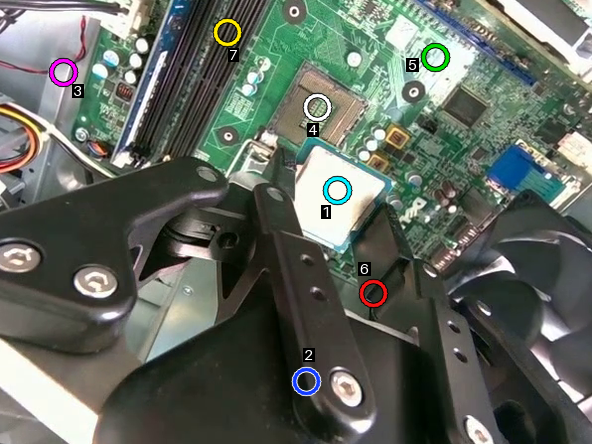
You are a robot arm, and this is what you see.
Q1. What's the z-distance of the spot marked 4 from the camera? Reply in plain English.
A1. The distance between the camera and the spot marked 4 comes out to 21.7 cm.

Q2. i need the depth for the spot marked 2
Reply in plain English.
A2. From where the picture was taken, the spot marked 2 is about 6.1 cm away.

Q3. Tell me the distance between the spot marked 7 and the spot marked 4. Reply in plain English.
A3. The vector from the spot marked 7 to the spot marked 4 has a length of 6.0 cm.

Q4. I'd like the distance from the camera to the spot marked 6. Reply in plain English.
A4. The z-distance from the camera to the spot marked 6 is 13.2 cm.

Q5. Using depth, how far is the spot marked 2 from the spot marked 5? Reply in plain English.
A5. The real-world distance between the spot marked 2 and the spot marked 5 is approximately 19.3 cm.

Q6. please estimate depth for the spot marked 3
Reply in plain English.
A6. The spot marked 3 appears at a camera distance of 21.9 cm.

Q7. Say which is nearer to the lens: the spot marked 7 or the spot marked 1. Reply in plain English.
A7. Looking at the spot marked 7 and the spot marked 1, the camera sits closer to the spot marked 1.

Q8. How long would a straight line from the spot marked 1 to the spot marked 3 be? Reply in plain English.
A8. distance from the spot marked 1 to the spot marked 3 is roughly 17.8 cm

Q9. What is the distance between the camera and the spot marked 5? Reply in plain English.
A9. The z-distance from the camera to the spot marked 5 is 20.2 cm.

